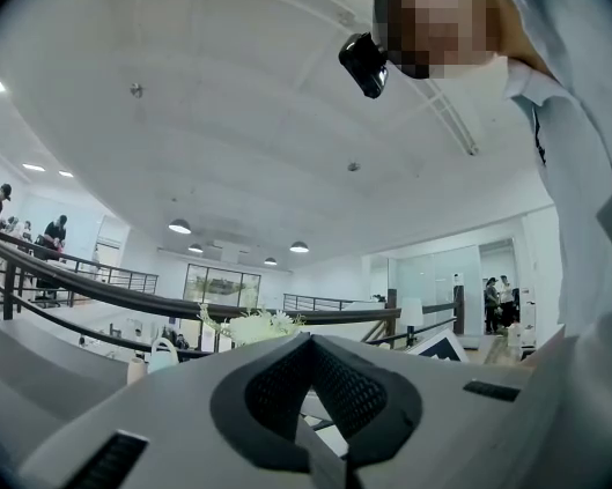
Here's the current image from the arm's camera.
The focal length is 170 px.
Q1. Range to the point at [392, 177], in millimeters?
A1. 3511 millimeters

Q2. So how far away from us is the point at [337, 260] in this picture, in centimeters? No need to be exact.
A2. 550 centimeters

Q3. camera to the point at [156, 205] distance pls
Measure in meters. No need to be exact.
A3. 4.80 meters

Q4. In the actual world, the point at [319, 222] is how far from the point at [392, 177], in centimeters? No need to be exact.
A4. 282 centimeters

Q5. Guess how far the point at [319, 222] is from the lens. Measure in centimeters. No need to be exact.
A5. 579 centimeters

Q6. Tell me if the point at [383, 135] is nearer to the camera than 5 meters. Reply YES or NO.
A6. YES

